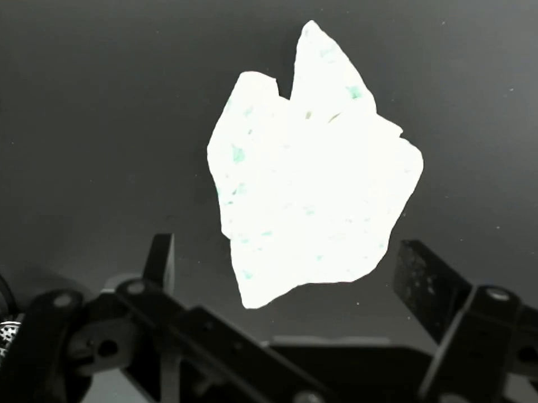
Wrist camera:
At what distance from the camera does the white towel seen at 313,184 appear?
32.0 cm
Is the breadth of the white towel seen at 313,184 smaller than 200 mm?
yep
